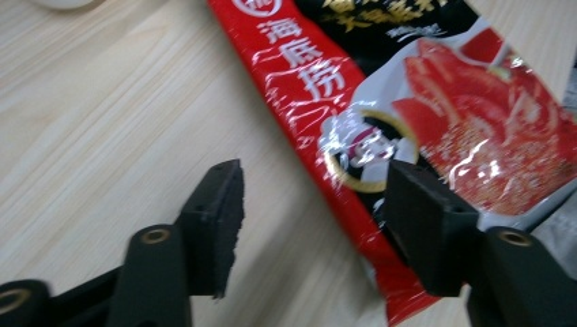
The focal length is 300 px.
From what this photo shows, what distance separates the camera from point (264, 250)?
139mm

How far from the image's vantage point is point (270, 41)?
0.502ft

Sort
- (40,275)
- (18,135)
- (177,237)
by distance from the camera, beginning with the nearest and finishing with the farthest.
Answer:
(177,237) → (40,275) → (18,135)

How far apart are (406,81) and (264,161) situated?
0.263ft

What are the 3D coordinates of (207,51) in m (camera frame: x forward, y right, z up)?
(0.176, -0.049, 0.067)

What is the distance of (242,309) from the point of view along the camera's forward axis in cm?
12.9

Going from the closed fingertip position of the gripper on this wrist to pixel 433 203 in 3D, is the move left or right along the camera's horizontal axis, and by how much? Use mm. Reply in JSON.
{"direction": "right", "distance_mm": 27}

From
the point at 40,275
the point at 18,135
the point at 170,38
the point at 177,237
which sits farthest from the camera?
the point at 170,38

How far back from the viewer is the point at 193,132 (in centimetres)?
15.6

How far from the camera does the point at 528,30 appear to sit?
21.6 centimetres

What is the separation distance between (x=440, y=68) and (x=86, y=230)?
18.4cm

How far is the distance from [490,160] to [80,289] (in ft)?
0.480

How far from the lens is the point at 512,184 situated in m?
0.123

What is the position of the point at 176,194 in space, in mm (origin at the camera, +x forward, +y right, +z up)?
(143, -55, -15)

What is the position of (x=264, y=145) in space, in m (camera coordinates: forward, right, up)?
(0.158, -0.013, 0.010)

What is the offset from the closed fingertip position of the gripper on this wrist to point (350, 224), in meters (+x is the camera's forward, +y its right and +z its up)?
(0.011, 0.016, -0.018)

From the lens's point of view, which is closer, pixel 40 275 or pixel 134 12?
pixel 40 275

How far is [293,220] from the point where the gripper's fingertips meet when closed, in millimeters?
39

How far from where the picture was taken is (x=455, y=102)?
0.446ft

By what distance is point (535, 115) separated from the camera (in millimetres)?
136

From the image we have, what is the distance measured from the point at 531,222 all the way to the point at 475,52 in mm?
90

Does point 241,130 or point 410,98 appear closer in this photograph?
point 410,98

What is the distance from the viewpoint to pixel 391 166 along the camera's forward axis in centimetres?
9.4

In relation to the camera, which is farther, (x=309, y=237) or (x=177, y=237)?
(x=309, y=237)

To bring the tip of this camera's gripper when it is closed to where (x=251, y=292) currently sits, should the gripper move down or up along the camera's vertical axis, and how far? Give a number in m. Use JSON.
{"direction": "down", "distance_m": 0.050}

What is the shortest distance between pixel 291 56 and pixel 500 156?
10.5 centimetres

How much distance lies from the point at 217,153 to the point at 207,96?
0.116 ft
